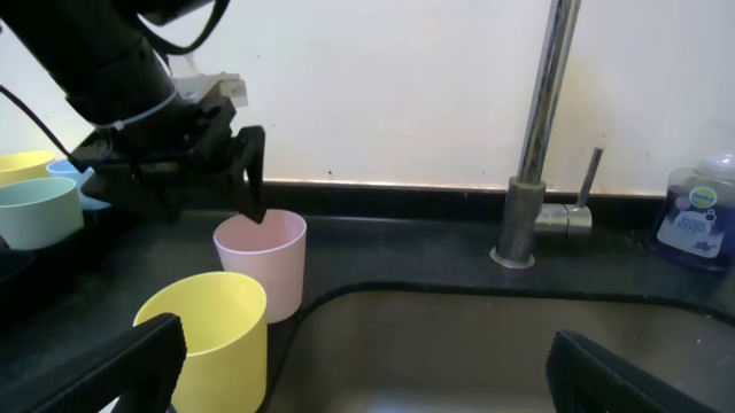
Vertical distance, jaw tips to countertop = 0.173 m
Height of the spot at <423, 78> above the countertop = 0.181 m
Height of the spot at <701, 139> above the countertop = 0.113 m
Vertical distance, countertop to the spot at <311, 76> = 0.182 m
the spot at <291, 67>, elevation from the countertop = 0.192 m
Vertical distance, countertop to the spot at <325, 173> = 0.057 m
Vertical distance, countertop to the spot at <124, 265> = 0.000 m
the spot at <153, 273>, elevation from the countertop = 0.000 m
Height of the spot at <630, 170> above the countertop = 0.070 m
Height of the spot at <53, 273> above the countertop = 0.019 m
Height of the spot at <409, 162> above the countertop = 0.076 m
